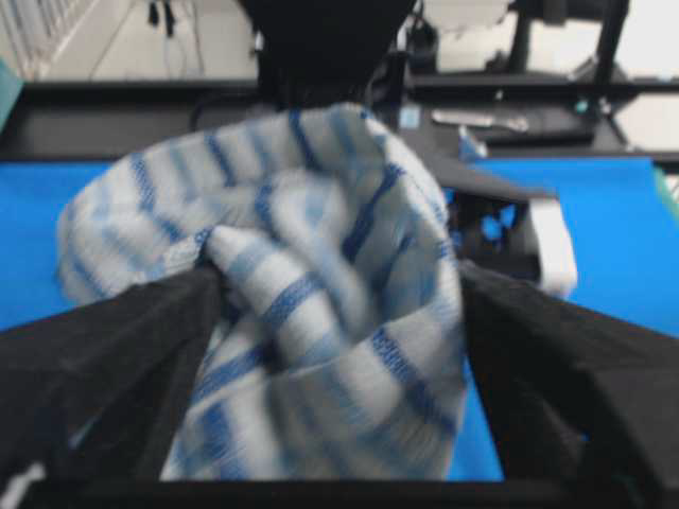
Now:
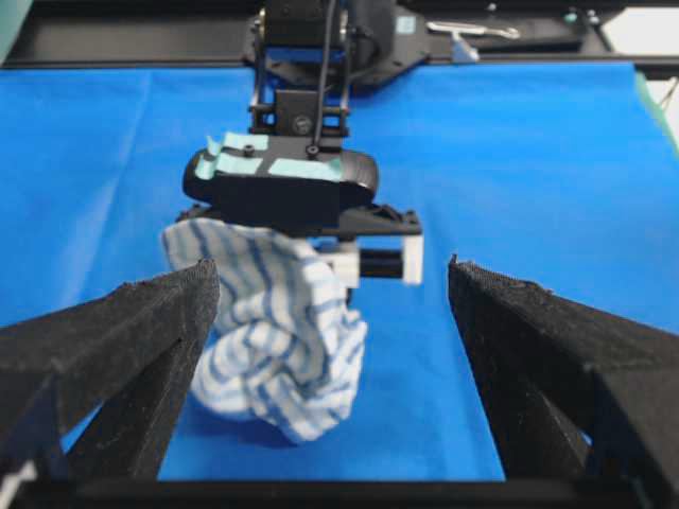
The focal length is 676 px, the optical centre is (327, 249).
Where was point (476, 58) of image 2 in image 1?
[485, 154]
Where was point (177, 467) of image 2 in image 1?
out of view
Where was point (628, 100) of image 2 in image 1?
[648, 201]
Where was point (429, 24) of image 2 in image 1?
[434, 116]
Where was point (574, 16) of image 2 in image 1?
[585, 105]
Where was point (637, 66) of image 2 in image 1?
[655, 162]
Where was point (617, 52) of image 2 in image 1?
[633, 146]
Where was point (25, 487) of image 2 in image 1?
on the gripper
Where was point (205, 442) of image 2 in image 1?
out of view
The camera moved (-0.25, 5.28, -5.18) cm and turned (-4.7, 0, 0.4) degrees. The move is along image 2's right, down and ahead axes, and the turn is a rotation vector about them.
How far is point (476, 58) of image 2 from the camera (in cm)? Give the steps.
Match in image 1: (485, 154)
Lens distortion: small
Corrected for the turn = (485, 154) rotated by (4.7, 0, -0.4) degrees = (487, 96)
Parallax in y = 96 - 58 = 38 px
Pixels from centre = 96 - 249 = -153 px
Depth = (focal length · move down - pixels from centre · move ahead) / parallax = (676 · 5.28 - (-153) · (-5.18)) / 38 = (3569.28 - 792.54) / 38 = 2776.74 / 38 = 73.1 cm
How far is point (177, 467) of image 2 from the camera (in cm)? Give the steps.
Match in image 1: out of view, so can't triangulate
Depth by eye ≈ 40.6 cm
